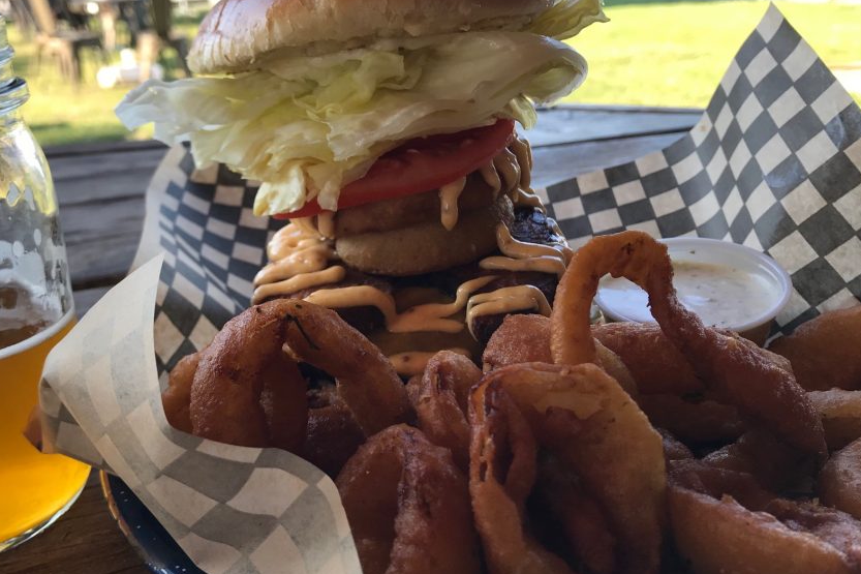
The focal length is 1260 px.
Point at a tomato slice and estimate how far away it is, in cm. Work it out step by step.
Pixel: (419, 165)
Opposite edges: (279, 218), (512, 130)
Apparent span = √((512 − 279)² + (218 − 130)²) = 249 px
Physical span ≈ 7.6 cm
Depth = focal length × physical span ÷ apparent span = 1260 × 7.6 ÷ 249 = 38.5 cm
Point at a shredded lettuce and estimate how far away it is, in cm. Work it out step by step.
Pixel: (365, 102)
Opposite edges: (123, 122), (603, 20)
Apparent span = √((603 − 123)² + (122 − 20)²) = 491 px
Physical span ≈ 15.4 cm
Depth = focal length × physical span ÷ apparent span = 1260 × 15.4 ÷ 491 = 39.5 cm
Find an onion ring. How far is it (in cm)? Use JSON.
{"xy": [596, 471], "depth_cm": 26.6}
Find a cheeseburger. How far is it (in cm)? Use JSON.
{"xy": [390, 134], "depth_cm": 37.9}
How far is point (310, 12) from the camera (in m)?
0.371
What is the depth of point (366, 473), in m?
0.282
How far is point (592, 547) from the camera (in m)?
0.266
